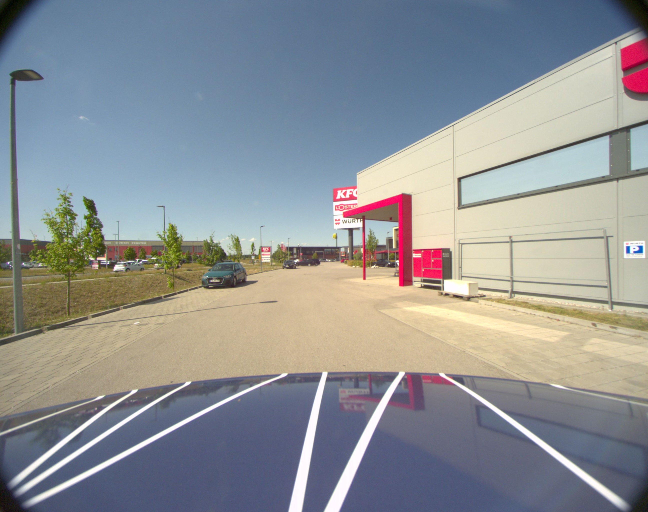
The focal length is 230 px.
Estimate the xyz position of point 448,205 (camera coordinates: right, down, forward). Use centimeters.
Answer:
(499, -213, 920)

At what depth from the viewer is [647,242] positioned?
204 inches

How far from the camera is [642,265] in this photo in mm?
5246

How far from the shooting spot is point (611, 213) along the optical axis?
5.62 meters

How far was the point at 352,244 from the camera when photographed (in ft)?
193

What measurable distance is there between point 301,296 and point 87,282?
16.4 metres

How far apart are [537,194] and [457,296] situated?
3.85 m

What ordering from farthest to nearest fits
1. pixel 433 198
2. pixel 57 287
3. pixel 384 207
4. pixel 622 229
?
pixel 57 287, pixel 384 207, pixel 433 198, pixel 622 229

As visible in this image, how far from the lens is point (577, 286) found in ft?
20.2

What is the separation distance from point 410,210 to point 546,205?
483 cm

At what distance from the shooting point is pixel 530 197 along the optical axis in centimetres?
691

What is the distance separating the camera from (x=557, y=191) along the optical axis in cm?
652

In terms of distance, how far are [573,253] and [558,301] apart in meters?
1.42

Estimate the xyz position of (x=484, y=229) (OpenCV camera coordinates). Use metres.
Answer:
(5.65, -1.03, 8.09)

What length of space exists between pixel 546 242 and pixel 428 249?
3919mm

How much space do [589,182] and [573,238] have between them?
4.96ft

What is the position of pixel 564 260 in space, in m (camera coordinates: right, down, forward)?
(6.66, 0.06, 6.34)

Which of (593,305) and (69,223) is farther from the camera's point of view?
(69,223)

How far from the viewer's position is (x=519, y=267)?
7221 mm

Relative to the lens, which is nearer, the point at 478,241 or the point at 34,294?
the point at 478,241

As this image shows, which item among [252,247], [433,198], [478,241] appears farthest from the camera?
[252,247]

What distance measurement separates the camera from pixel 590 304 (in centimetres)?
596

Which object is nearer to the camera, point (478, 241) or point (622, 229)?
point (622, 229)
